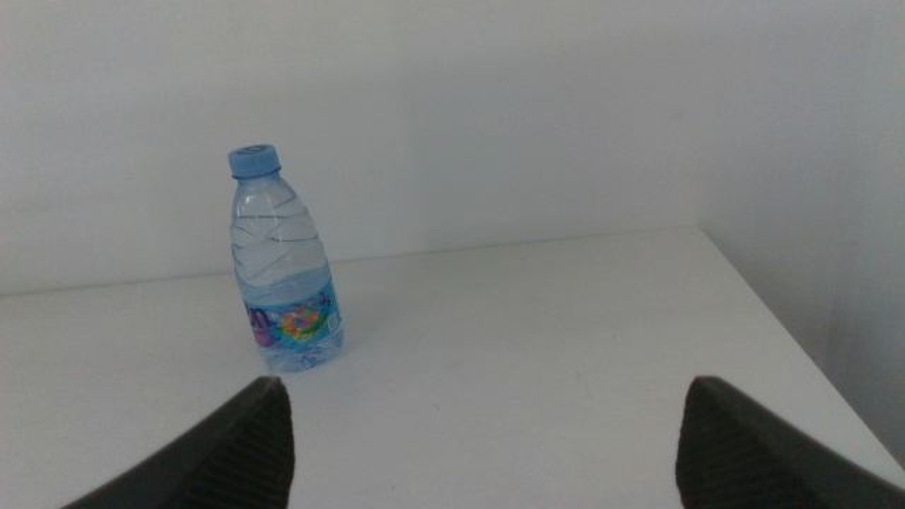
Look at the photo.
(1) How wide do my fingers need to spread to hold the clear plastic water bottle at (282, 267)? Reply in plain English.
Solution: The clear plastic water bottle at (282, 267) is roughly 2.5 inches across.
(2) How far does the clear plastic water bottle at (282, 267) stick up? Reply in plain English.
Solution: As it sits, the clear plastic water bottle at (282, 267) is 6.1 inches tall.
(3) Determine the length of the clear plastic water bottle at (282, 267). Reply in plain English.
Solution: The physical length of the clear plastic water bottle at (282, 267) comes to roughly 6.4 inches.
